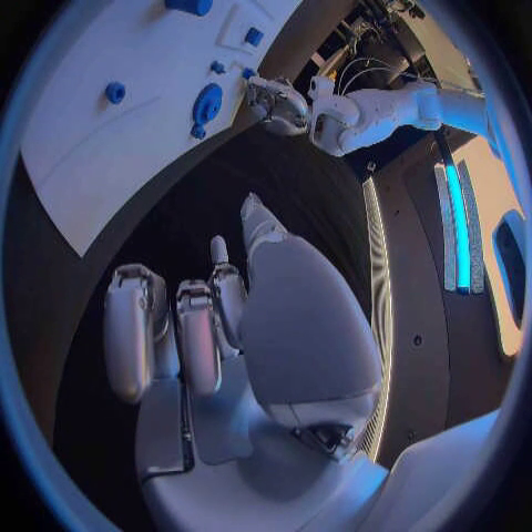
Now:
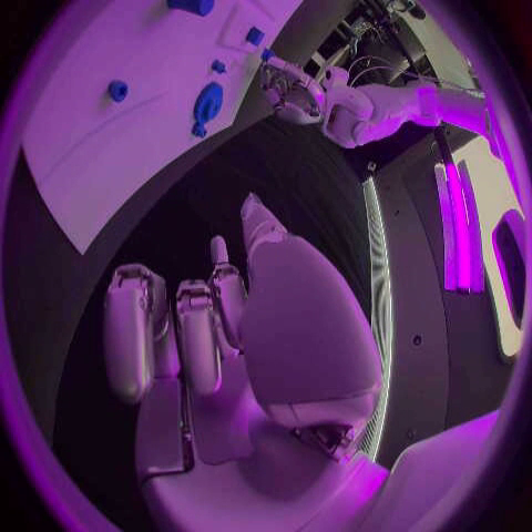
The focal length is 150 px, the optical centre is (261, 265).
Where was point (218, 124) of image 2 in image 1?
[218, 125]
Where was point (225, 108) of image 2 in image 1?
[224, 109]
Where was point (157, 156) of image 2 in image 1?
[157, 157]
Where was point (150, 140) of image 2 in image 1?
[149, 141]
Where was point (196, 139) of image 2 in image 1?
[196, 140]
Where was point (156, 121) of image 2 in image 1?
[156, 122]
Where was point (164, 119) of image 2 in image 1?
[164, 120]
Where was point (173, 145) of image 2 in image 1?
[172, 146]
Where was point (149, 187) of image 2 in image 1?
[148, 188]
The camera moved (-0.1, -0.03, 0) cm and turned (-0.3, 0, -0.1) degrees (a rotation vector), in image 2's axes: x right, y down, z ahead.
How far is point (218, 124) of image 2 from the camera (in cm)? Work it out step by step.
Match in image 1: (218, 125)
Lens distortion: too large to triangulate
Estimated depth ≈ 27.0 cm
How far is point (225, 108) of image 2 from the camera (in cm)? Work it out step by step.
Match in image 1: (224, 109)
Lens distortion: too large to triangulate
Estimated depth ≈ 24.1 cm
